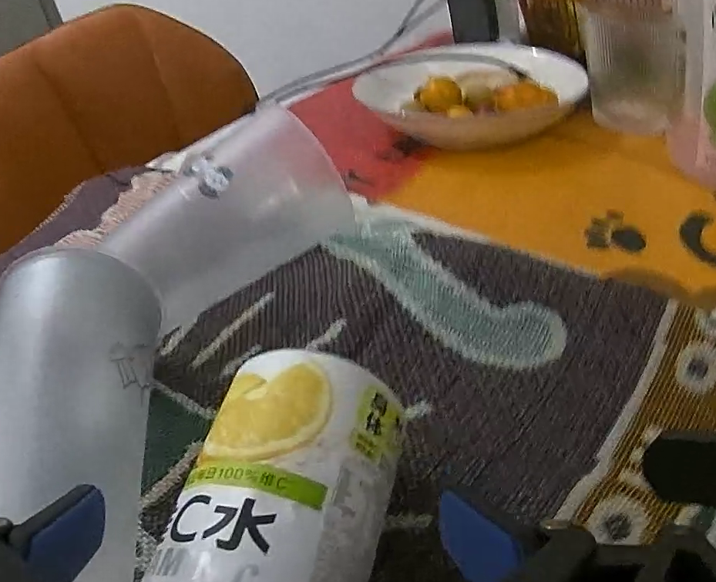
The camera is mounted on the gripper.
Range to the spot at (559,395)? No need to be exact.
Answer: Estimated at 22 centimetres.
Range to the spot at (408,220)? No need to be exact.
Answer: Estimated at 31 centimetres.
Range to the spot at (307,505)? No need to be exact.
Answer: Estimated at 14 centimetres.
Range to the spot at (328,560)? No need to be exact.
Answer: Estimated at 13 centimetres.
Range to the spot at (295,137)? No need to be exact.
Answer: Estimated at 27 centimetres.
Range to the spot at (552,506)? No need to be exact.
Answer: Estimated at 18 centimetres.
